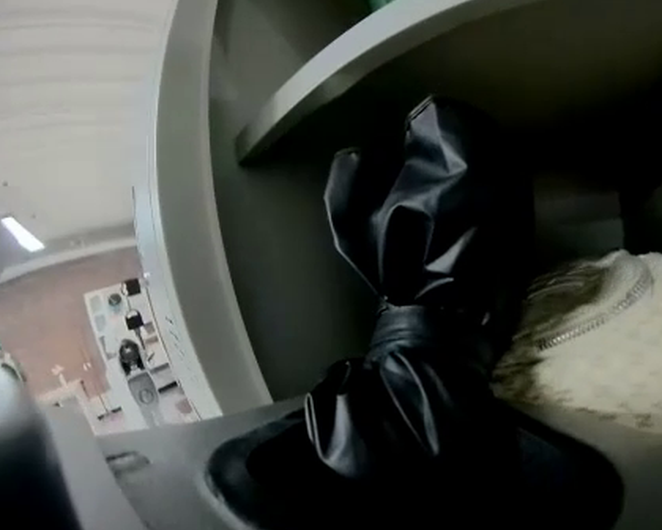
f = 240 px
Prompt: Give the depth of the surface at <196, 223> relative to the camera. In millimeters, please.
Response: 130 mm from the camera.

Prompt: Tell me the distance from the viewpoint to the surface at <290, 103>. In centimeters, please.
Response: Maybe 11.0 cm.

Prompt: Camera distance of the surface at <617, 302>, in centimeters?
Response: Roughly 5.3 cm.

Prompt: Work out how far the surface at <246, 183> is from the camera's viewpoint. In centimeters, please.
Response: Roughly 14.2 cm from the viewpoint.

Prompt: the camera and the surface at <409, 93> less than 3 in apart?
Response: Nope.

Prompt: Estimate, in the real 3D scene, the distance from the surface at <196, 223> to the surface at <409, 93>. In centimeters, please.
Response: 13.7 cm or so.

